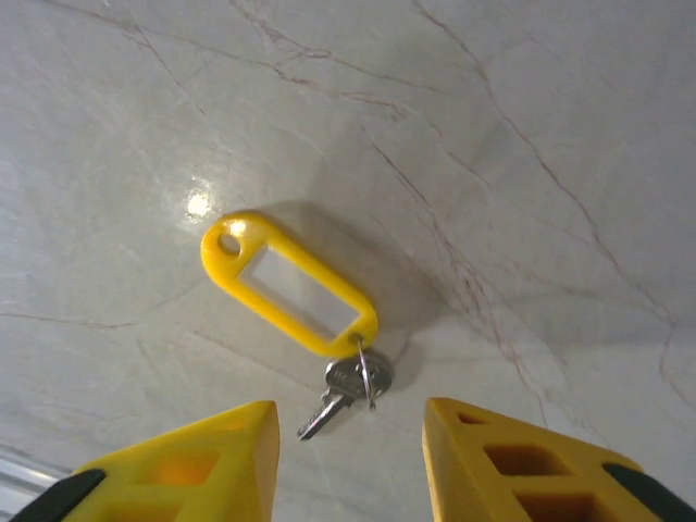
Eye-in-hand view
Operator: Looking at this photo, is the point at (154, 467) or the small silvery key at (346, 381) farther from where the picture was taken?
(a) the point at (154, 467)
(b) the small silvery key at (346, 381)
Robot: (b)
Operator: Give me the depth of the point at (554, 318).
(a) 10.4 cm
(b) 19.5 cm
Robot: (a)
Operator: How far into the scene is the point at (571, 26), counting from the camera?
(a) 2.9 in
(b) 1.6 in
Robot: (a)
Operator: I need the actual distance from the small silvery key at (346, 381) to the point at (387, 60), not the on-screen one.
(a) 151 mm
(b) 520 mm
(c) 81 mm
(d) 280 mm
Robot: (c)
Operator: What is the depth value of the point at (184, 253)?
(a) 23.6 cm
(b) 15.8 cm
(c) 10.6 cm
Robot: (c)
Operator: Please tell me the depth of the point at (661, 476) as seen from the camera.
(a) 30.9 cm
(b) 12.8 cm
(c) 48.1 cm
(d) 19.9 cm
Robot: (b)
